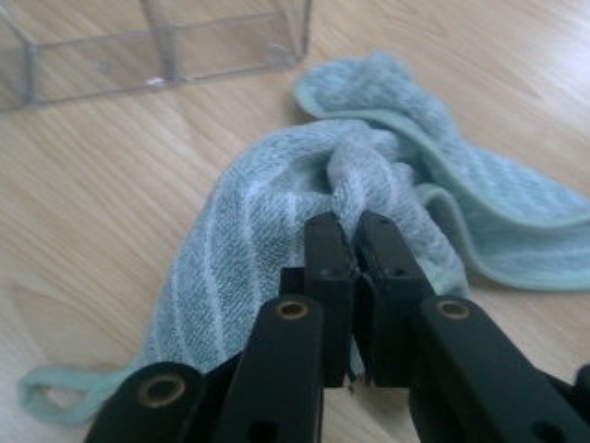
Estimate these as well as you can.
How far from the point at [201, 251] is the towel near [262, 229]? Reply in plain English.

Looks like 2.3cm.

Are the camera and the towel near [262, 229] separated by more than 30cm? Reply YES or NO.

NO.

hey which is further back, the point at [424, 394] or the point at [209, 283]
Reply in plain English.

The point at [209, 283] is farther.

How far does the camera sit from the point at [78, 28]? Reply in plain English.

Around 25.1cm.

